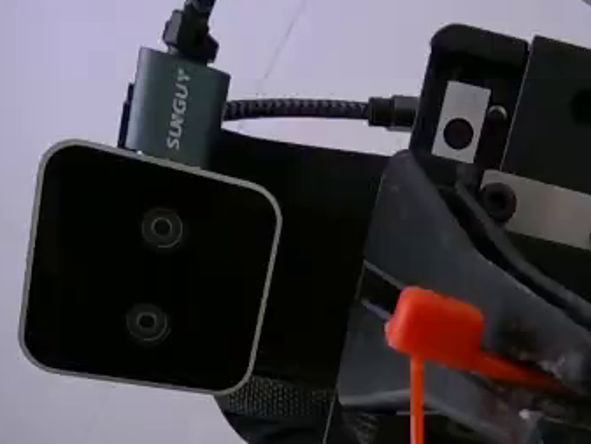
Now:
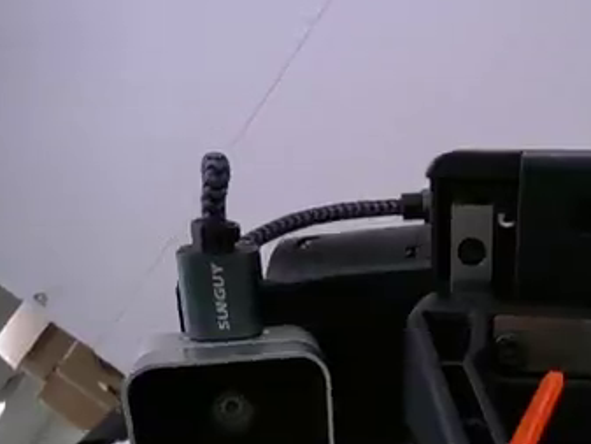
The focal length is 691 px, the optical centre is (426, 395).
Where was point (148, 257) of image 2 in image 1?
[97, 393]
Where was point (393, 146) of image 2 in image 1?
hidden
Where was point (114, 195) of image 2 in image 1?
hidden
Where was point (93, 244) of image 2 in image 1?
[39, 389]
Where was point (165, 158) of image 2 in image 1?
hidden
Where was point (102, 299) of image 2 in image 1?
out of view
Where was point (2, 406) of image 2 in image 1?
out of view
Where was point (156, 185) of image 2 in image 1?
hidden
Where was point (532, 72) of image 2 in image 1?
hidden
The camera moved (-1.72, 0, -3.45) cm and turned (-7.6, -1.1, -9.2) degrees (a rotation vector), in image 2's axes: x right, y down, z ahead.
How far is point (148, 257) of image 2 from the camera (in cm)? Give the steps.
Match in image 1: (97, 393)
Lens distortion: small
With the camera's turn undone = (97, 393) rotated by (7.6, 1.1, 9.2) degrees = (120, 249)
Shift in x = 120 - 148 = -28 px
Pixels from centre = 120 - 426 = -306 px
Depth = (focal length × move right - pixels from centre × move ahead) / shift = (691 × (-1.72) - (-306) × (-3.45)) / (-28) = (-1188.52 - 1055.7) / (-28) = -2244.22 / (-28) = 80.2 cm
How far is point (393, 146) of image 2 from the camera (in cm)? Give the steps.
Match in image 1: hidden, so can't triangulate
Depth by eye ≈ 75.7 cm
